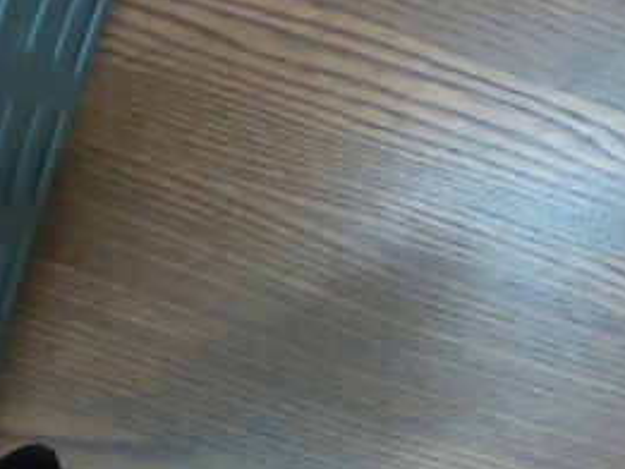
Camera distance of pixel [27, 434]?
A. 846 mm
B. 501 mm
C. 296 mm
C

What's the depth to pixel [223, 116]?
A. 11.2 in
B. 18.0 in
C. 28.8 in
A

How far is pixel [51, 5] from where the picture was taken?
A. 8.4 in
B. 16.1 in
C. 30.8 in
A

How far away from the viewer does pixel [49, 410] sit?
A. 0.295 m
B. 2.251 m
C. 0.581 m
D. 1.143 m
A

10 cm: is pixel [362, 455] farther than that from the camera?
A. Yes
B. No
A

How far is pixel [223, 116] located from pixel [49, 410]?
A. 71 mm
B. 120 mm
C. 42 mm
B

